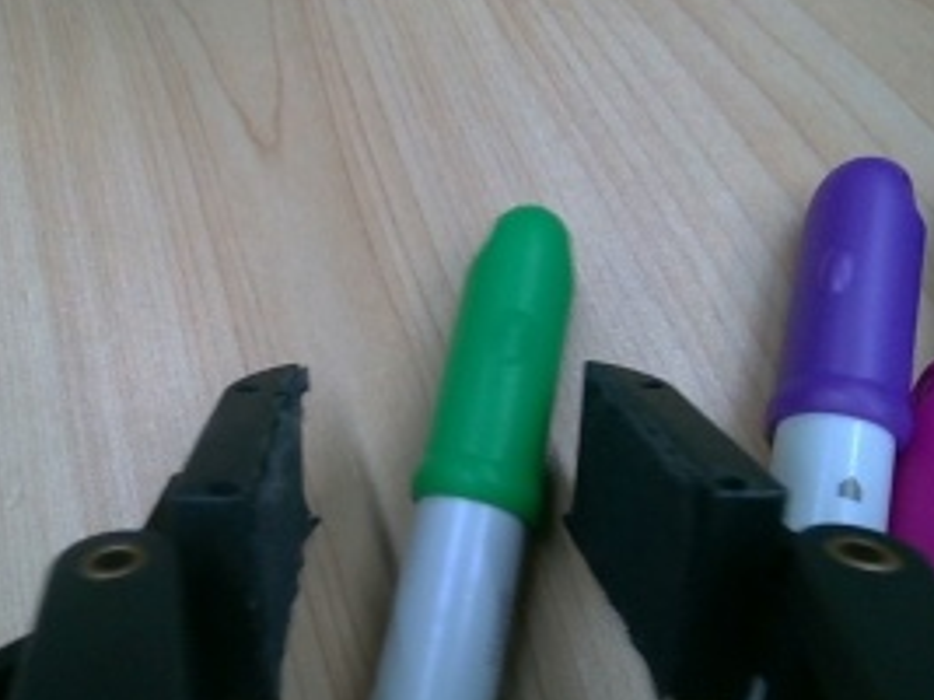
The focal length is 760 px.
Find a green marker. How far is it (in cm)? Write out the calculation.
Pixel: (480, 474)
Edge pixels: (415, 492), (538, 517)
Apparent size = sqrt((538 - 415)^2 + (517 - 492)^2) = 126 px
Actual size: about 1.6 cm
Depth = focal length * actual size / apparent size = 760 * 1.6 / 126 = 9.7 cm
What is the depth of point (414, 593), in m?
0.095
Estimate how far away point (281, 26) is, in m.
0.146
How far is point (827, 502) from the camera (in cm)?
9.6
